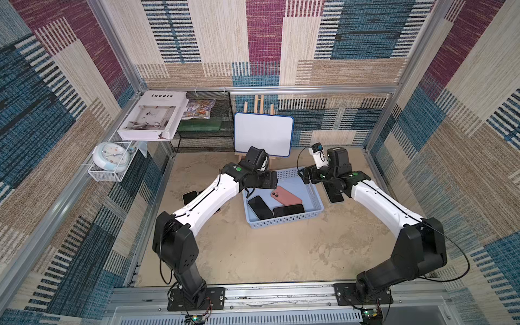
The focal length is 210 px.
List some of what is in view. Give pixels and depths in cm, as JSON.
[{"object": "colourful snack packet", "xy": [198, 108], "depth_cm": 86.5}, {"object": "clear acrylic shelf", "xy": [109, 176], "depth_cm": 67.3}, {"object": "black wire rack", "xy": [214, 133], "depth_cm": 117.1}, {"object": "aluminium front rail", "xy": [411, 303], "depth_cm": 73.6}, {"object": "white round clock", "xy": [113, 157], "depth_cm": 67.7}, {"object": "white book box", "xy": [157, 114], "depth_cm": 76.7}]
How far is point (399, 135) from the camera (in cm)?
98.9
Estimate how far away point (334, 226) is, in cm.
92.8
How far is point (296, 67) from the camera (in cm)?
89.7
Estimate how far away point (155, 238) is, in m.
0.475
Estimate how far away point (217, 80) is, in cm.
93.2
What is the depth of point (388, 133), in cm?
107.7
